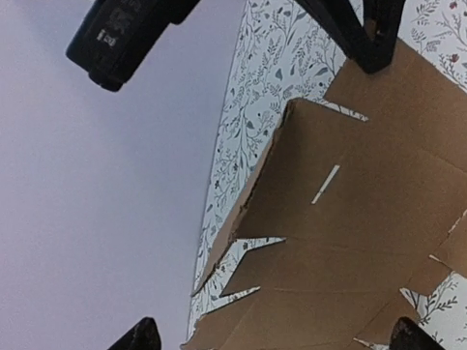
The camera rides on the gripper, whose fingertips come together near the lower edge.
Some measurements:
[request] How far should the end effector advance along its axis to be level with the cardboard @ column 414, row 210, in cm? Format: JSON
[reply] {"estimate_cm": 12.8}
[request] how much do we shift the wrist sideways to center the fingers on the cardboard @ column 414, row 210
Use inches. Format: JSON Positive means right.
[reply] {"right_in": 3.9}
